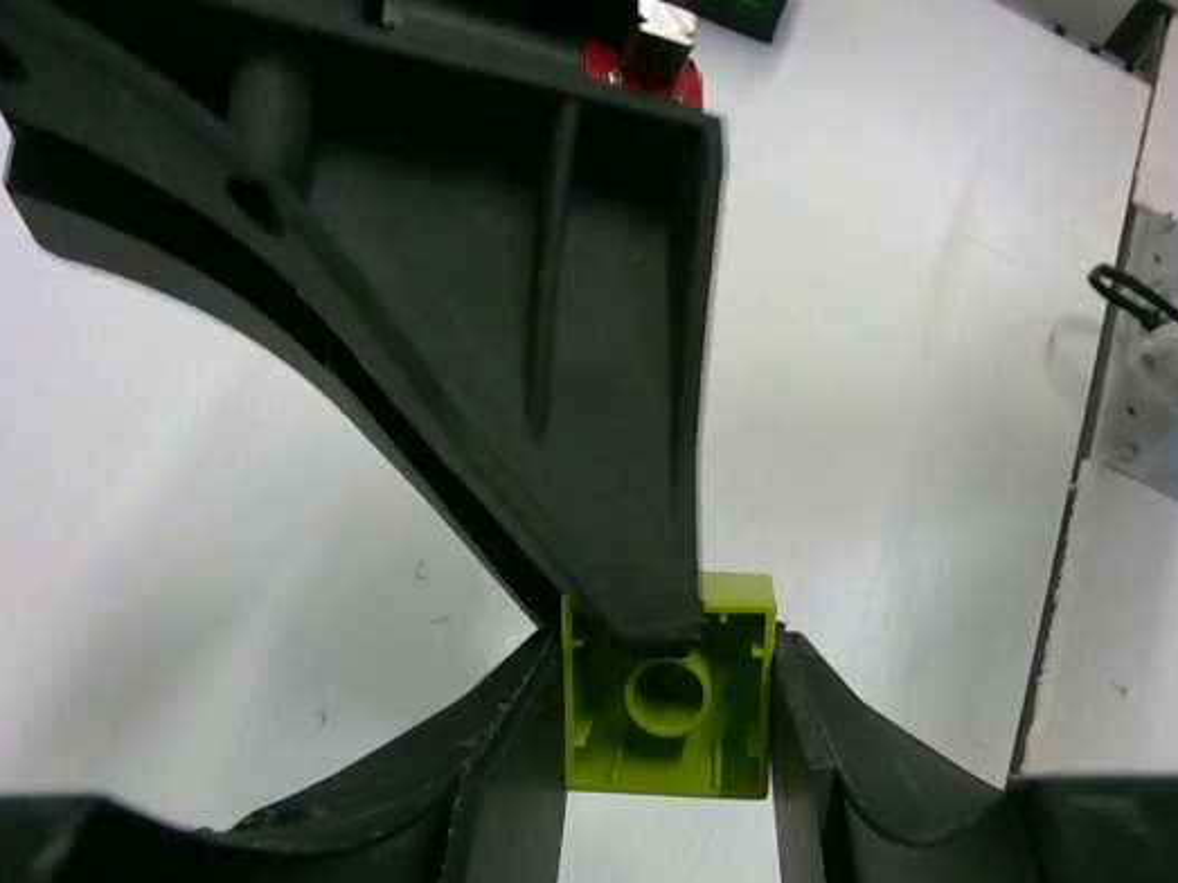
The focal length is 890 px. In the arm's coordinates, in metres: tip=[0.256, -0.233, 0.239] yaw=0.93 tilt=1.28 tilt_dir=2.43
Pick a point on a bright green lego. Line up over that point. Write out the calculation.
Bright green lego: at (658, 726)
Where the gripper would land: (669, 651)
Offset right in the picture ≈ -0.003 m
Offset up in the picture ≈ -0.015 m
Picture right, in the arm's axes = (cos(yaw), sin(yaw)) = (cos(0.93), sin(0.93)) = (0.598, 0.802)
Picture up, in the arm's axes = (-sin(yaw), cos(yaw)) = (-0.802, 0.598)
Move = offset right × picture right + offset up × picture up = -0.003 × (0.598, 0.802) + (-0.015) × (-0.802, 0.598) = (0.010, -0.011) m
Target = tip + move = (0.256, -0.233) + (0.010, -0.011) = (0.266, -0.244) m
Distance to move = √(0.010² + (-0.011)²) = 0.015 m
Lined up already (within 0.02 m)? 0.015 < 0.02, so yes
